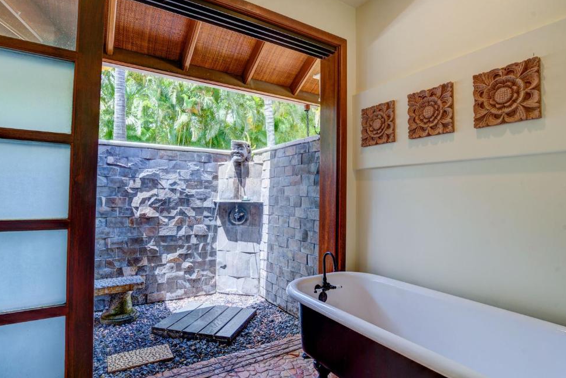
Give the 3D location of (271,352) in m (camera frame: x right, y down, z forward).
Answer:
(-0.09, 1.30, 2.46)

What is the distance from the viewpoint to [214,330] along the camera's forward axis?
113 inches

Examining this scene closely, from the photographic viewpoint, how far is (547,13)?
149 centimetres

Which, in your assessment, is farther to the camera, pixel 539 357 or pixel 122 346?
pixel 122 346

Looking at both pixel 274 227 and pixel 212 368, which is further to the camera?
pixel 274 227

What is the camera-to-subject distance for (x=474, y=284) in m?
1.74

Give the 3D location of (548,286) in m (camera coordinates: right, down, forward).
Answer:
(1.26, 0.46, 1.46)

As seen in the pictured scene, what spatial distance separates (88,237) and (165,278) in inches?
103

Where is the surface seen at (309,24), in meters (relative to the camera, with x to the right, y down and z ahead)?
(0.20, -1.23, 2.29)

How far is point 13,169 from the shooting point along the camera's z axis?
135cm

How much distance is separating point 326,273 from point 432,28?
1840 millimetres

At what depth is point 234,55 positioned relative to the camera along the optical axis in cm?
302

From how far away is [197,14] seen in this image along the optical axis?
198 centimetres

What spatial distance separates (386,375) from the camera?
1300mm

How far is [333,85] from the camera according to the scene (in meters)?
2.49

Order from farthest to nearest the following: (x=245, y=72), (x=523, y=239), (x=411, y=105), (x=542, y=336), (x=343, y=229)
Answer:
(x=245, y=72)
(x=343, y=229)
(x=411, y=105)
(x=523, y=239)
(x=542, y=336)

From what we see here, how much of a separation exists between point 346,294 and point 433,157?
3.57 ft

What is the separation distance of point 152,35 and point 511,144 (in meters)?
2.72

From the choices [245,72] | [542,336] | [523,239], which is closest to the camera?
[542,336]

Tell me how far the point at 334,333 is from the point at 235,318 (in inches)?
71.9

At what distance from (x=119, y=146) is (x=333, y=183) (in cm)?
266

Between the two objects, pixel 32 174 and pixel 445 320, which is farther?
pixel 445 320

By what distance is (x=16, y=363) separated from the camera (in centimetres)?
135
